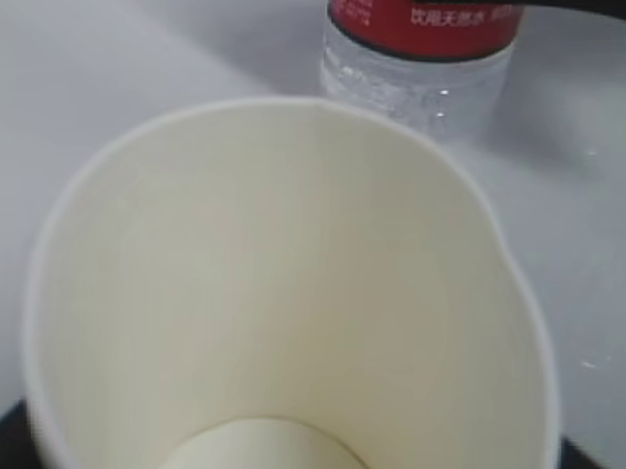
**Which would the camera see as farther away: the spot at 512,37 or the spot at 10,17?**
It would be the spot at 10,17.

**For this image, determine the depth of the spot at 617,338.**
About 20.1 cm.

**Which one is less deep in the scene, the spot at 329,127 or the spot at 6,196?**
The spot at 329,127 is nearer the lens.

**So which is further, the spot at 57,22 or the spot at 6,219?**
It would be the spot at 57,22.

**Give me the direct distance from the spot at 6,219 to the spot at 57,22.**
Looks like 12.3 cm.

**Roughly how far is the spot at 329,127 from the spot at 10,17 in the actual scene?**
It's about 23.5 cm.

